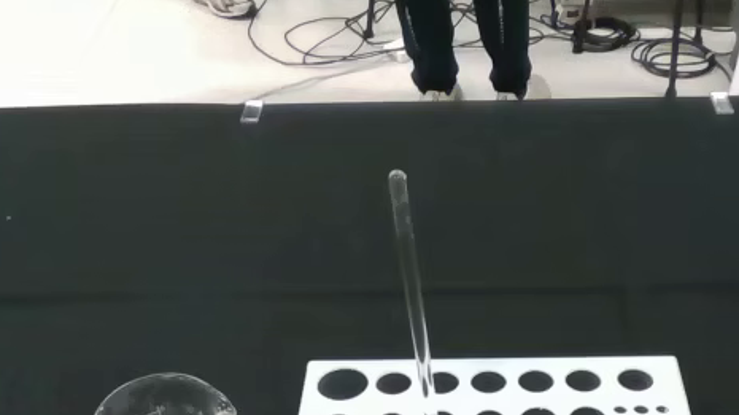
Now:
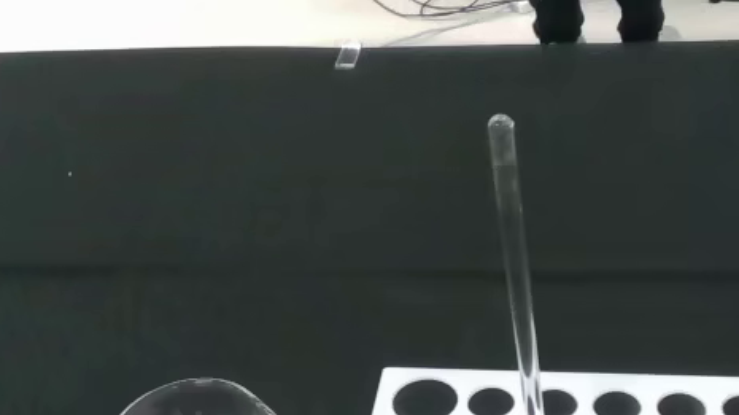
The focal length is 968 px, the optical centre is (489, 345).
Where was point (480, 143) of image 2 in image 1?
[377, 186]
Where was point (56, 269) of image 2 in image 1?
[7, 299]
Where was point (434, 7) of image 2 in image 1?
[316, 55]
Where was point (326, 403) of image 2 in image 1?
[256, 399]
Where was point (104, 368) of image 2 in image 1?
[61, 379]
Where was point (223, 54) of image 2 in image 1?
[138, 111]
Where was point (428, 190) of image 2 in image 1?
[330, 225]
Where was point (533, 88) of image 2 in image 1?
[415, 139]
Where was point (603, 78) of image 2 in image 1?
[474, 131]
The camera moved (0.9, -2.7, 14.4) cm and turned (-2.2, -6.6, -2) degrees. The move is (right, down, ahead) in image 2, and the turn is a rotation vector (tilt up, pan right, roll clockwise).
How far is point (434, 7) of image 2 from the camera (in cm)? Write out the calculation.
In image 1: (316, 55)
Lens distortion: small
With the camera's turn undone = (316, 55) rotated by (2.2, 6.6, 2) degrees = (439, 14)
Disparity in y = 14 − 7 = 7 px, too small to triangulate
Depth ≈ 275.1 cm
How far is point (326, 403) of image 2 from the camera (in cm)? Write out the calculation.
In image 1: (256, 399)
Lens distortion: small
With the camera's turn undone = (256, 399) rotated by (2.2, 6.6, 2) degrees = (370, 355)
Disparity in y = 355 − 403 = -48 px
Pixels from centre = 355 − 345 = 10 px
Depth = (focal length × move down − pixels from centre × move ahead) ÷ disparity = (968 × (-2.7) − 10 × 14.4) ÷ (-48) = (-2613.6 − 144) ÷ (-48) = -2757.6 ÷ (-48) = 57.4 cm
